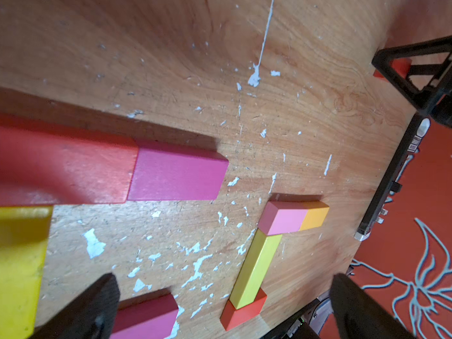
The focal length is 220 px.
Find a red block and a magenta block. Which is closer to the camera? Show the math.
Red block: pixel (11, 161), depth: about 7.8 cm
Magenta block: pixel (175, 172), depth: about 12.1 cm
Comparison: 7.8 < 12.1
Closer: red block
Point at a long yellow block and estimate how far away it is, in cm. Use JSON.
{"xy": [263, 247], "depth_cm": 22.1}
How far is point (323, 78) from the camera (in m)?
0.196
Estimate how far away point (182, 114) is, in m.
0.127
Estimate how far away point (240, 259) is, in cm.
22.8
